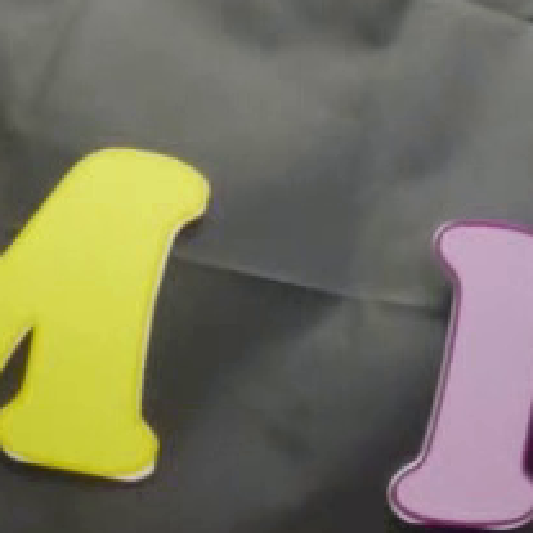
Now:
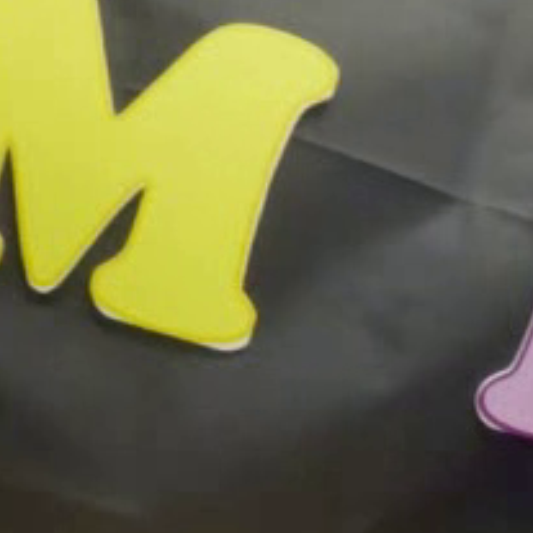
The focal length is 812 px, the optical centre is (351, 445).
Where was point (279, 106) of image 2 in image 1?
[154, 230]
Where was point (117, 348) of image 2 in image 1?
[27, 489]
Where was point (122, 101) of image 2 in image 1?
[2, 242]
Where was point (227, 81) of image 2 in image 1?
[101, 209]
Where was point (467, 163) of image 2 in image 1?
[348, 258]
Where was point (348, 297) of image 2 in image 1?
[247, 410]
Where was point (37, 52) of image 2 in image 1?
out of view
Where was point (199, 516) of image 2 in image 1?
out of view
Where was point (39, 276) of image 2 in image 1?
out of view
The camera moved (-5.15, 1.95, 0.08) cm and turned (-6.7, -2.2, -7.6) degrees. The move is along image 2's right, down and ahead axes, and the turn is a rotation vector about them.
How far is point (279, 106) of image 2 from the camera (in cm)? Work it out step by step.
Same point in image 1: (154, 230)
Lens distortion: too large to triangulate
Depth: about 65.9 cm
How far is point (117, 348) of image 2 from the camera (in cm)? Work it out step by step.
Same point in image 1: (27, 489)
Lens distortion: too large to triangulate
Depth: about 68.2 cm
